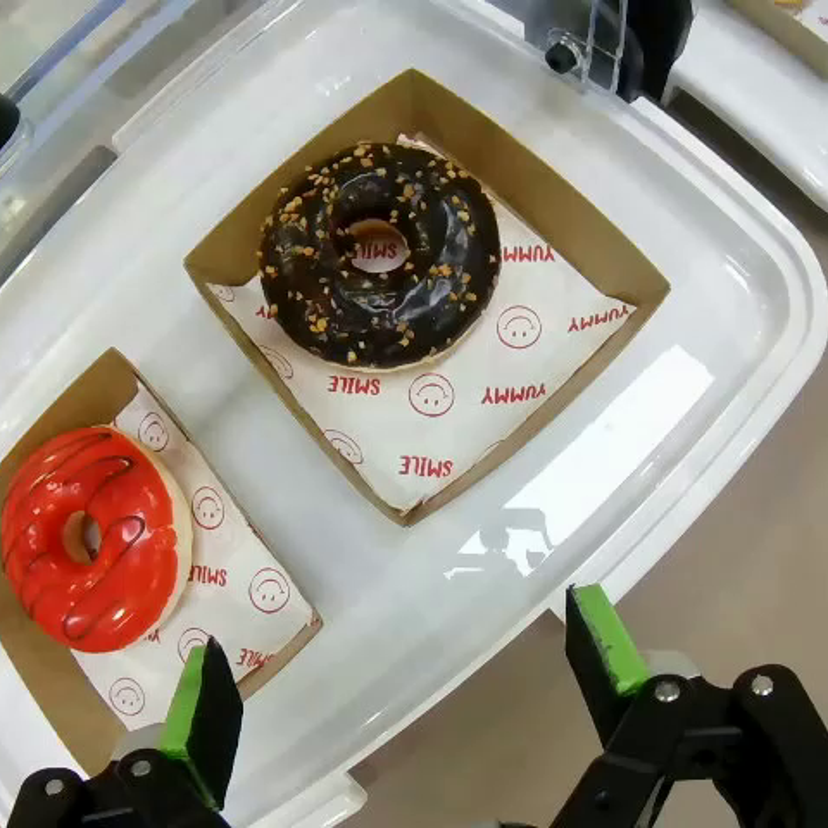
Operator: To tow the red-glazed donut at pixel (97, 604) toward the nearer side edge of the picture, do you pull it left?
Robot: yes
Operator: If a person described the red-glazed donut at pixel (97, 604) as being to the left of the chocolate donut at pixel (357, 318) here, did they get it right?
Robot: yes
Operator: Compared with panning right, does panning the camera left carry more or less chance of the white tray at pixel (618, 475) blocking the middle of the view?
Robot: less
